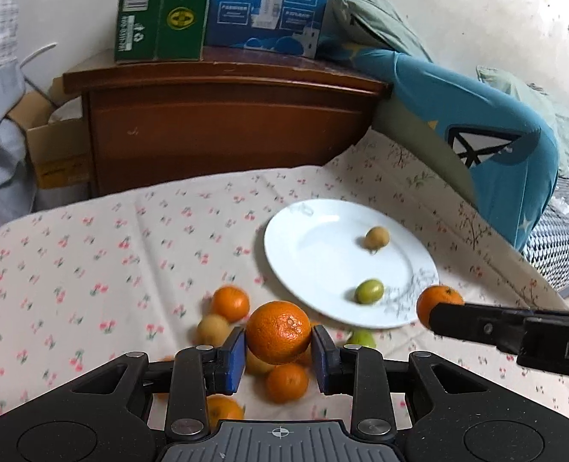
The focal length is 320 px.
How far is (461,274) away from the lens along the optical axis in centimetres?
36.9

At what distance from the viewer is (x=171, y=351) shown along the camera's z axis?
0.752 feet

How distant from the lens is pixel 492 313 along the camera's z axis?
0.123 m

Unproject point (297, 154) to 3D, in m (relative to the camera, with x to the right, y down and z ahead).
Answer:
(0.022, -0.127, 0.519)

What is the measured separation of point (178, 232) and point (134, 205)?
0.079 meters

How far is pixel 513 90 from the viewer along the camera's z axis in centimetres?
81.8

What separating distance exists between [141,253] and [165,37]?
26.6 cm

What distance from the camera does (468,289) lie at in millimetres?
347

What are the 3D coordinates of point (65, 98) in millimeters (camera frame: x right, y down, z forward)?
(-549, -350, 618)

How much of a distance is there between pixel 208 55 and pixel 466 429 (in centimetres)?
50.9

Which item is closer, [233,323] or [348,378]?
[348,378]

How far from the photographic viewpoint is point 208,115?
0.424 m

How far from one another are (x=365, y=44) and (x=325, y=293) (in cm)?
51.7

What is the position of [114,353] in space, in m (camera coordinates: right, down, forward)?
(-0.136, 0.095, 0.215)

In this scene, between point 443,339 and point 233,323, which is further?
point 443,339

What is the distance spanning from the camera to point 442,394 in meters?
0.065

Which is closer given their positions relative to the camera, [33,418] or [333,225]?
[33,418]

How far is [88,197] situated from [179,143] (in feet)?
0.865

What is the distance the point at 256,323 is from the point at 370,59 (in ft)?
1.808

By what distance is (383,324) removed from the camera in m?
0.274

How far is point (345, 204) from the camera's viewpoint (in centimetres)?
42.9

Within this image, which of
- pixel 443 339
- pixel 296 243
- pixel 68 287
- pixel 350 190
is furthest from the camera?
pixel 350 190

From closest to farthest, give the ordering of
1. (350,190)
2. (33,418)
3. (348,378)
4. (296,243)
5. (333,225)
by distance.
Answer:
1. (33,418)
2. (348,378)
3. (296,243)
4. (333,225)
5. (350,190)
